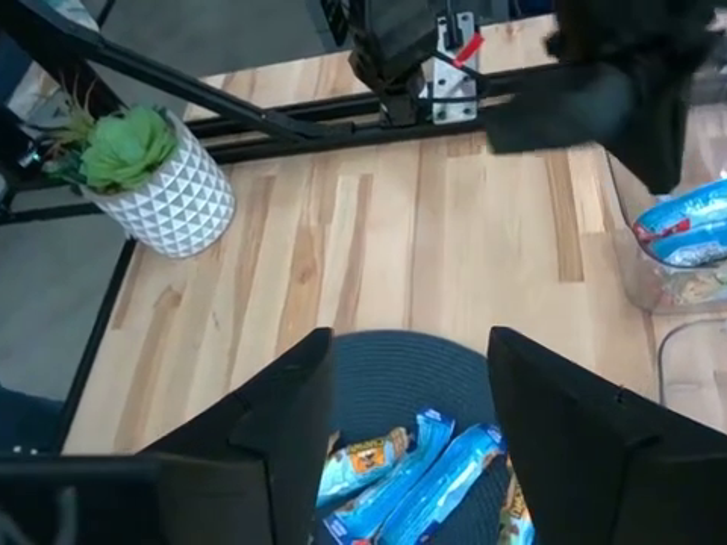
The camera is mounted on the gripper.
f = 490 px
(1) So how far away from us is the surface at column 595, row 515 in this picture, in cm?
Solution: approx. 6.6cm
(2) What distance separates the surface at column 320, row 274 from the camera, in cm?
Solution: approx. 54.4cm
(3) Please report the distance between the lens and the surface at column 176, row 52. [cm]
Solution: approx. 244.5cm
